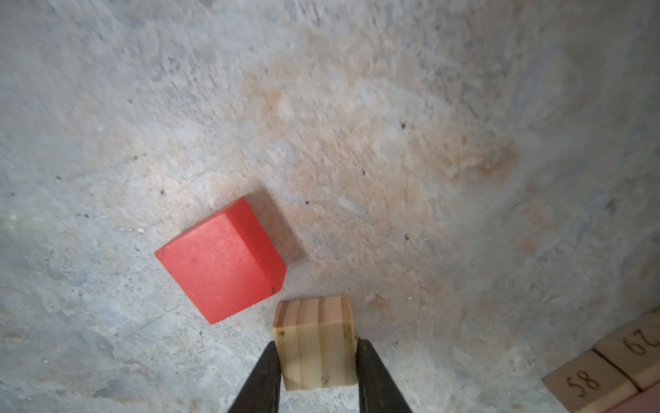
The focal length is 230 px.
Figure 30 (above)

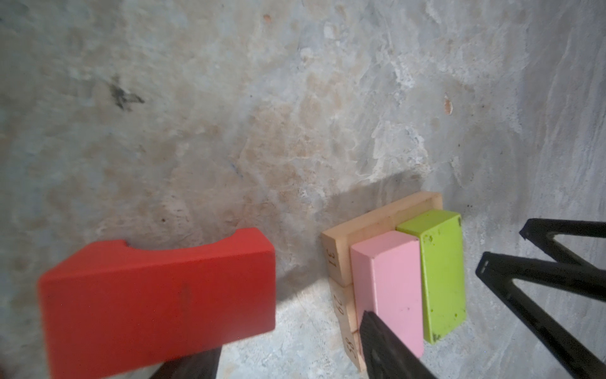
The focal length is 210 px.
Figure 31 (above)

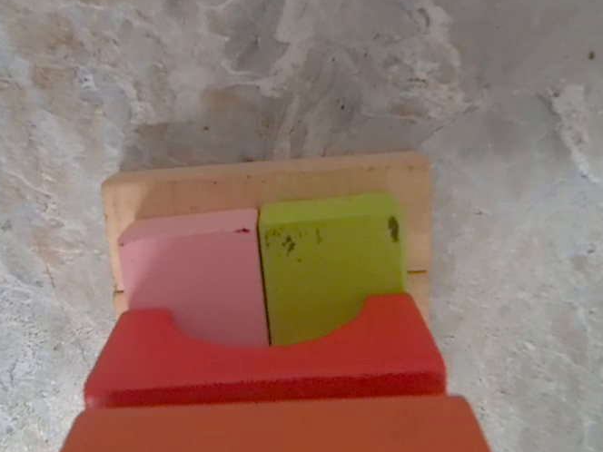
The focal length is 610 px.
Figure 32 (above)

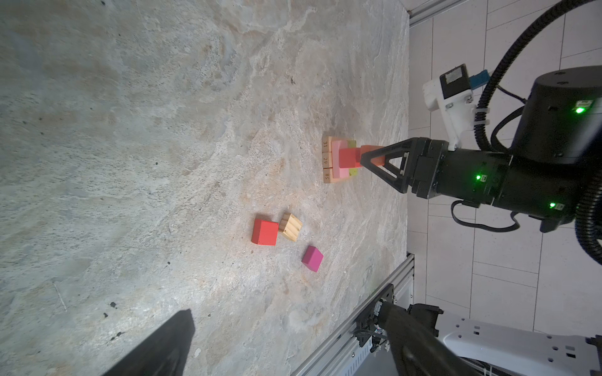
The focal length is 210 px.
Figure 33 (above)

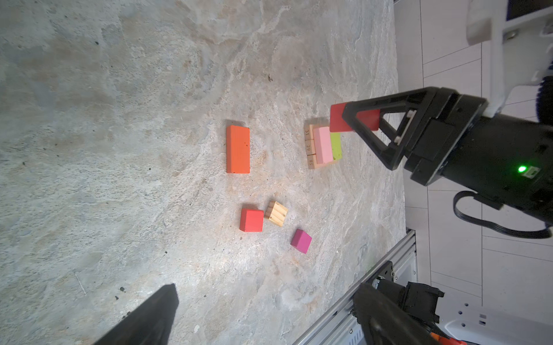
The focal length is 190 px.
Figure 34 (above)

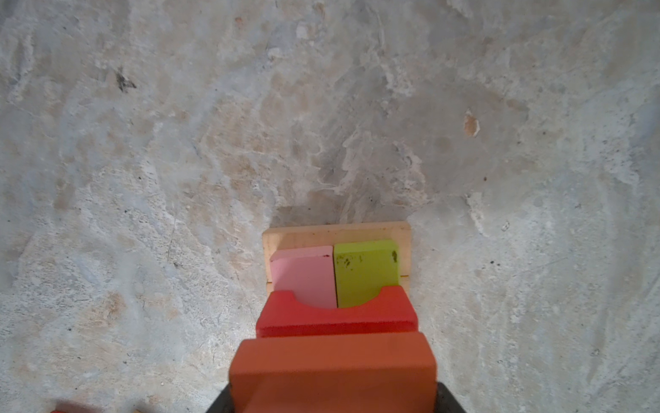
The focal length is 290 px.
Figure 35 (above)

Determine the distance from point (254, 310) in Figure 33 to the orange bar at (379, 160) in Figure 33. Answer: Approximately 28 cm.
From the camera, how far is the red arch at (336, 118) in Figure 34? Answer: Approximately 25 cm.
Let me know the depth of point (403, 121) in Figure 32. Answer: Approximately 15 cm.
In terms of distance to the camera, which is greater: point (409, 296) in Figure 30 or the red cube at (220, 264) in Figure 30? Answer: Point (409, 296) in Figure 30.
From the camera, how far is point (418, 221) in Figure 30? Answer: Approximately 8 cm.
